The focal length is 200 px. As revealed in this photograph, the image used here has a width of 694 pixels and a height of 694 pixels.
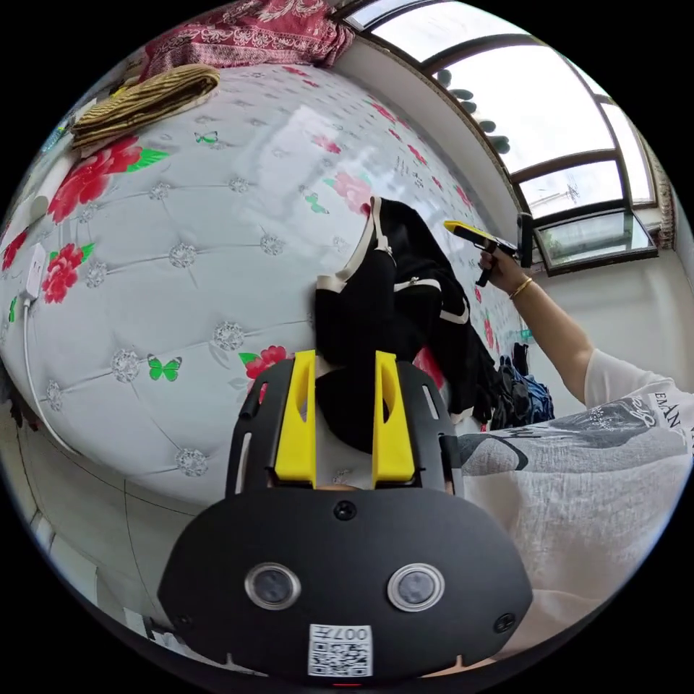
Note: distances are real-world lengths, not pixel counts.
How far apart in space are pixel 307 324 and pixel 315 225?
15.8 cm

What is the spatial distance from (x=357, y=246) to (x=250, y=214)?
0.563 feet

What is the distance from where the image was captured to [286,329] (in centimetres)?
22.3

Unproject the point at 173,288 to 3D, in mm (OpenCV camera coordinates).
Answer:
(-177, -65, 151)

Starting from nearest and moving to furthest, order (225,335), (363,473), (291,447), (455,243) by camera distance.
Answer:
(291,447), (225,335), (363,473), (455,243)

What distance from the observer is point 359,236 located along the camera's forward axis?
0.317 metres

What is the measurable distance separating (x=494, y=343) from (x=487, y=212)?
1.209 metres

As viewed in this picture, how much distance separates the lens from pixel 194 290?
16.4cm

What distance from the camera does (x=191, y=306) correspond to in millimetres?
162

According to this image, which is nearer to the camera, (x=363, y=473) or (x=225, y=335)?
(x=225, y=335)

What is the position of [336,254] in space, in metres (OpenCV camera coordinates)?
(-0.021, -0.148, 0.282)

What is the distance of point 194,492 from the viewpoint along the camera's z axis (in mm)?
135

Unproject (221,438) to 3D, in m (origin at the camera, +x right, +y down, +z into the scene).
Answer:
(-0.126, 0.083, 0.165)

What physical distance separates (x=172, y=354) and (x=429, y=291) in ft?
1.070

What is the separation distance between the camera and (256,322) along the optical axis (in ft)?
0.667

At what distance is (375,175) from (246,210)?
380mm

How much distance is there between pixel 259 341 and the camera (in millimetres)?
203

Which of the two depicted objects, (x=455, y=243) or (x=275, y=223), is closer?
(x=275, y=223)

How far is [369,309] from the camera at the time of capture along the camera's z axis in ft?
0.793

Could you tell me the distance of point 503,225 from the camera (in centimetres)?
113.7

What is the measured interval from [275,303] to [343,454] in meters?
0.200

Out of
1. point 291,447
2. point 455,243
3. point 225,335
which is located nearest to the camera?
point 291,447

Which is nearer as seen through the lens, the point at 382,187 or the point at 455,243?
the point at 382,187
